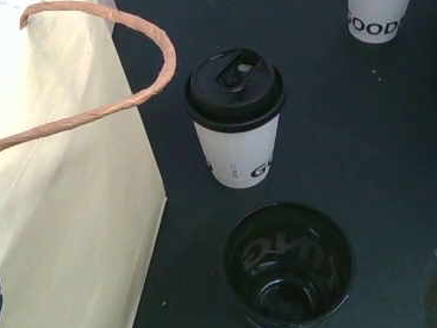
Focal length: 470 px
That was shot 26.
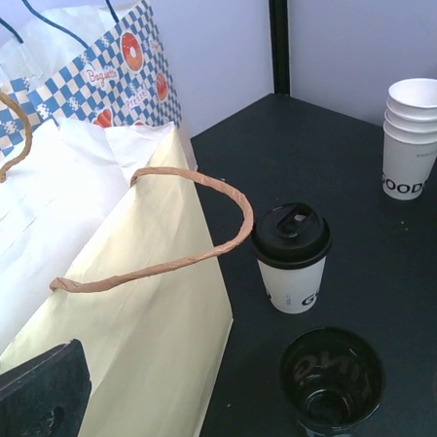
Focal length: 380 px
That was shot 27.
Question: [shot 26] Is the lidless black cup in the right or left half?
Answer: right

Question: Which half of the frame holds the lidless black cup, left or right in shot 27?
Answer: right

